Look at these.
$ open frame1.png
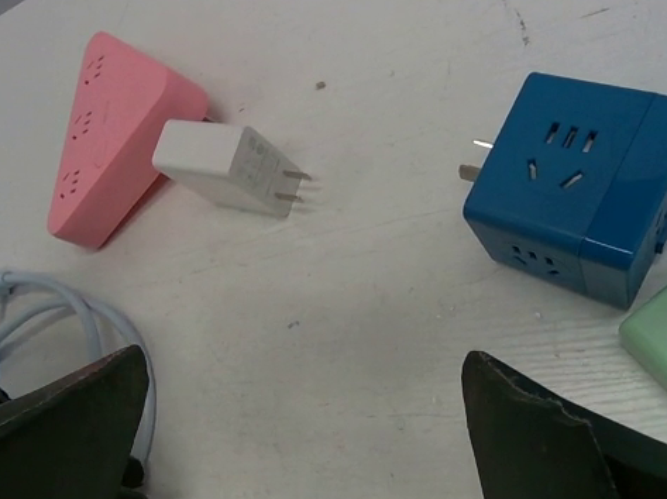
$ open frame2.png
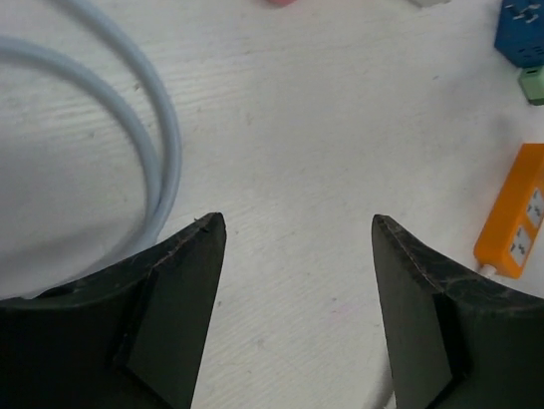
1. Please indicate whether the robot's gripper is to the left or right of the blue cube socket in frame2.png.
Left
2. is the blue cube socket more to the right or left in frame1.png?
Right
